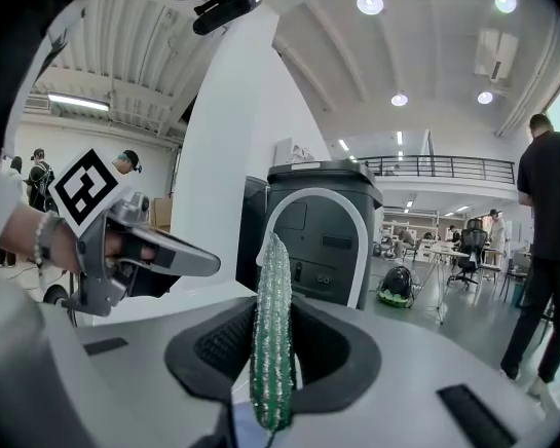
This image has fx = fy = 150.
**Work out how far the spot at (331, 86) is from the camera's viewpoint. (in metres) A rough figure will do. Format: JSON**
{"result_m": 3.65}

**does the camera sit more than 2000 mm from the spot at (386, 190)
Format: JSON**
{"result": true}

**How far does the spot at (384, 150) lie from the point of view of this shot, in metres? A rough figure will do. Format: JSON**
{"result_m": 4.36}

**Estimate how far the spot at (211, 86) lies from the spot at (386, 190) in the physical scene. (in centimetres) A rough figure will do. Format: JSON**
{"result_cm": 555}

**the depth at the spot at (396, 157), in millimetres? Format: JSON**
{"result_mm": 4147}

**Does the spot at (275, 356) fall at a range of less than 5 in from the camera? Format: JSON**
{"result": true}

